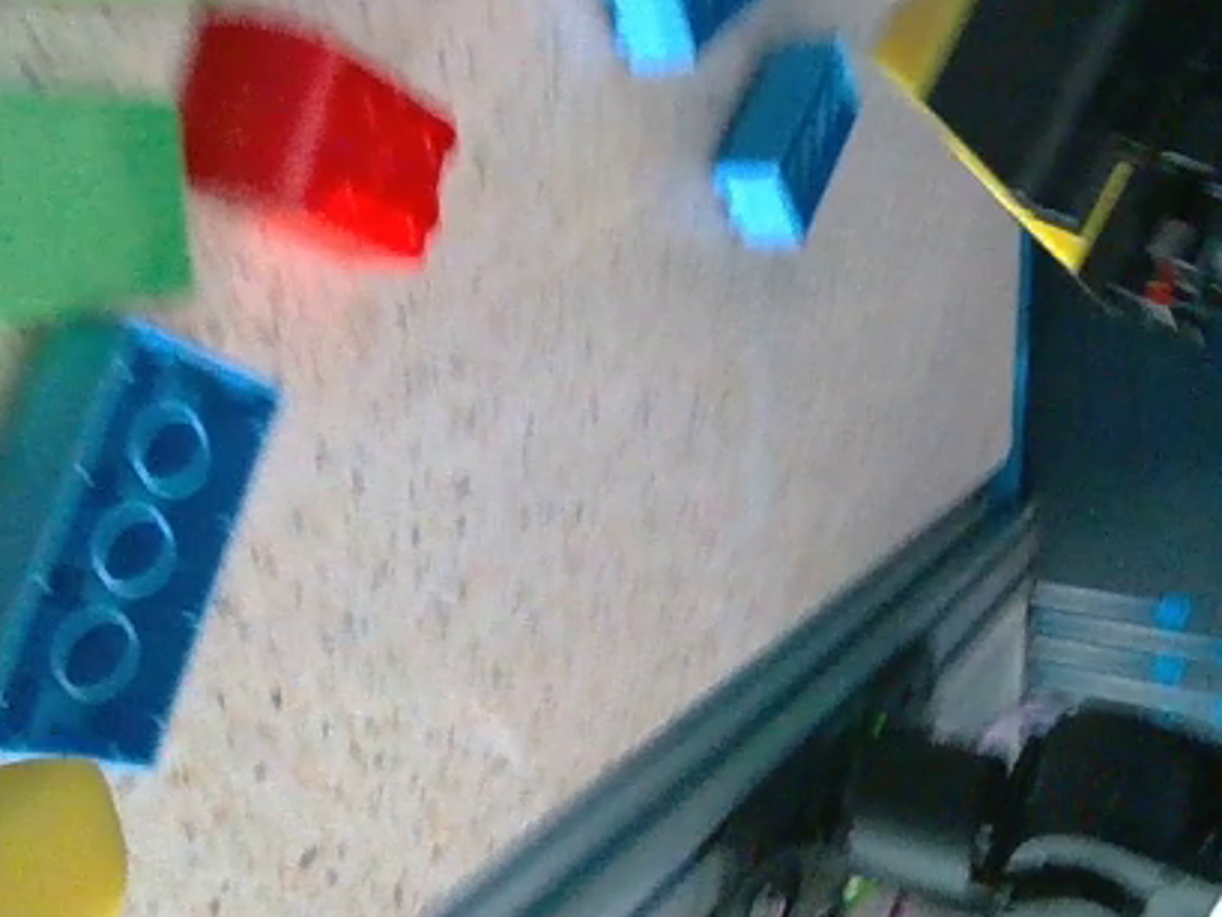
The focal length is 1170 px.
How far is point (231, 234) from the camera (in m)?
0.210
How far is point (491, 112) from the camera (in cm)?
26.8
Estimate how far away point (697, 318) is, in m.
0.358
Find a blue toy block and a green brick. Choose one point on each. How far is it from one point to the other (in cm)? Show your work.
Blue toy block: pixel (64, 622), depth ≈ 16.6 cm
Green brick: pixel (37, 204), depth ≈ 16.4 cm
Offset in the image plane ≈ 6.0 cm
Depth offset = 16.6 − 16.4 = 0.2 cm
Distance = √(offset in the image plane² + depth offset²) = √(6.0² + 0.2²) = 6.0 cm
